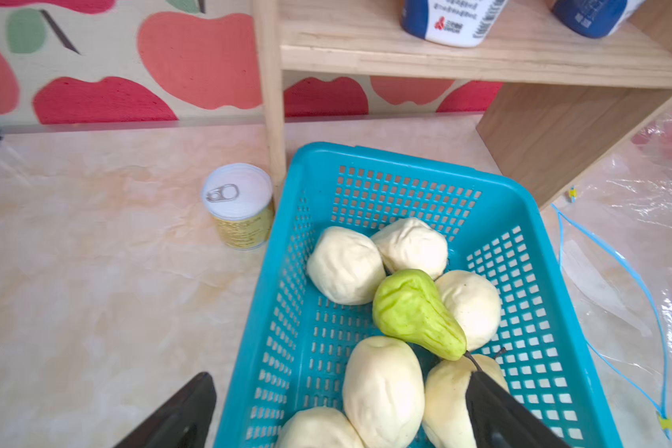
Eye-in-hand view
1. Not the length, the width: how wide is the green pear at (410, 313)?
About 5.3 cm.
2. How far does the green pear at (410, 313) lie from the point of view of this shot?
The green pear at (410, 313) sits about 23.1 cm away.
